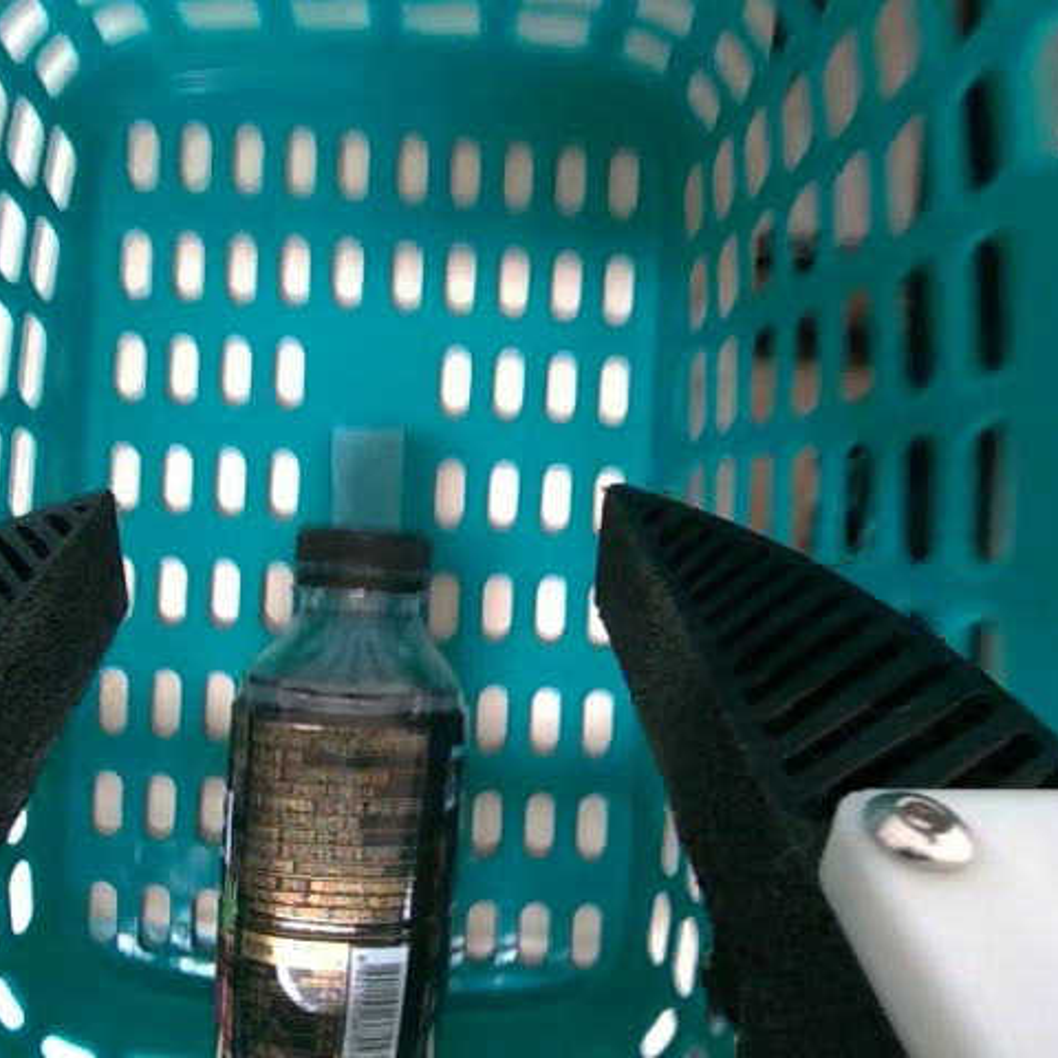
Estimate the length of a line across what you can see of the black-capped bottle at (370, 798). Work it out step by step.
Actual size ≈ 6.2 cm
Endpoints: (230, 789), (456, 804)
Size in pixels = sqrt((456 - 230)^2 + (804 - 789)^2) = 226 px
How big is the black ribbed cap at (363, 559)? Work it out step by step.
Actual size ≈ 3.9 cm
Endpoints: (295, 554), (427, 564)
Size in pixels = sqrt((427 - 295)^2 + (564 - 554)^2) = 132 px
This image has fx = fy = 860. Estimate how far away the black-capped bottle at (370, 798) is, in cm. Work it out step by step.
Depth = focal length * actual size / size in pixels = 860 * 6.2 / 226 = 23.6 cm
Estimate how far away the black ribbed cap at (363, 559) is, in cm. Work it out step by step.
Depth = focal length * actual size / size in pixels = 860 * 3.9 / 132 = 25.4 cm
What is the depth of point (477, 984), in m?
0.29
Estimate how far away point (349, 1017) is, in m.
0.22
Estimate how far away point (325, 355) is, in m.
0.29
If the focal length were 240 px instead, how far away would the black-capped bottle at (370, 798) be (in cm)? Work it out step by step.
Depth = focal length * actual size / size in pixels = 240 * 6.2 / 226 = 6.6 cm
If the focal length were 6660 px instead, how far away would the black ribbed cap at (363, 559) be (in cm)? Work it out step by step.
Depth = focal length * actual size / size in pixels = 6660 * 3.9 / 132 = 196.8 cm
